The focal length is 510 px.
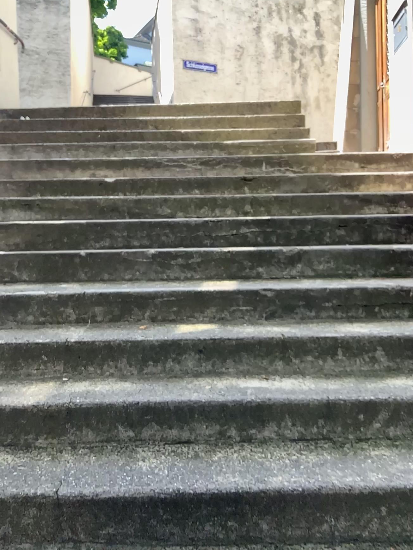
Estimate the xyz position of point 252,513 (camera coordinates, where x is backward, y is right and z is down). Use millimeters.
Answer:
(-1463, 132, 675)

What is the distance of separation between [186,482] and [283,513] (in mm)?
289

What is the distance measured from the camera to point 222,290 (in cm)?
248

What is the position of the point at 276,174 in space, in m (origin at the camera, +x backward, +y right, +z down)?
(-3.58, 0.50, -0.71)

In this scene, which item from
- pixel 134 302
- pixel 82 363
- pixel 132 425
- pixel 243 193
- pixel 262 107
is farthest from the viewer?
pixel 262 107

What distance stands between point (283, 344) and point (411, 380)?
50 centimetres

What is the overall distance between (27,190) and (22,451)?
2201 millimetres

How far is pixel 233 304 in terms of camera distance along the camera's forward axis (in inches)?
93.9

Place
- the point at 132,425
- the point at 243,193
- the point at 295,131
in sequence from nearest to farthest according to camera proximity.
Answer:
the point at 132,425 < the point at 243,193 < the point at 295,131

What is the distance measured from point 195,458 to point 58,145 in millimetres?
3244

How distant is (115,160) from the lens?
3868mm

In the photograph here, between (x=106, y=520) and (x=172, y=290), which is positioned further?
(x=172, y=290)

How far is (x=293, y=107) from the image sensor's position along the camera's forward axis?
15.6ft

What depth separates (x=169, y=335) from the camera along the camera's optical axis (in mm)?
2147

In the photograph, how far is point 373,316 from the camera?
2268 mm

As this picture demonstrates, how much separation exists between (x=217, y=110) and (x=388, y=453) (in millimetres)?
3859

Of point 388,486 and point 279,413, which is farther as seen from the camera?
point 279,413

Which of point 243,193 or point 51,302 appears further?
point 243,193

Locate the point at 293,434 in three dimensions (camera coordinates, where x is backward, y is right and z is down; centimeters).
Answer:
(-173, 29, 54)

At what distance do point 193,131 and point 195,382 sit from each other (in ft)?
9.81

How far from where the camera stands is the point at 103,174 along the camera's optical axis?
11.9 ft

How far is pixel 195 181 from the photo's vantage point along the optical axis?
3.51m

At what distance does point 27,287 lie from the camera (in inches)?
98.6
